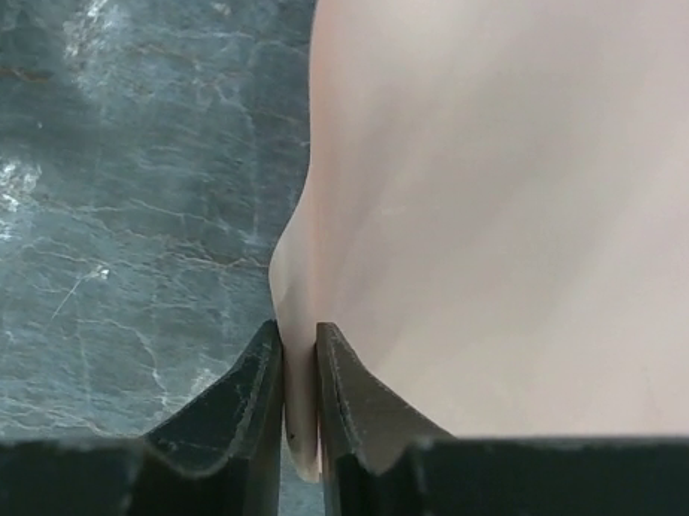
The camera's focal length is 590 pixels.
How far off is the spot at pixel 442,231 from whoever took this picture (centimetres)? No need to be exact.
16 cm from the camera.
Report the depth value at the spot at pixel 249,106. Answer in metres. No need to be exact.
Close to 0.14 m.
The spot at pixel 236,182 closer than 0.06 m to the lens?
No.
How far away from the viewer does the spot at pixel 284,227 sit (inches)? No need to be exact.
Roughly 6 in.
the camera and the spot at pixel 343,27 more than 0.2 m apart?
No.
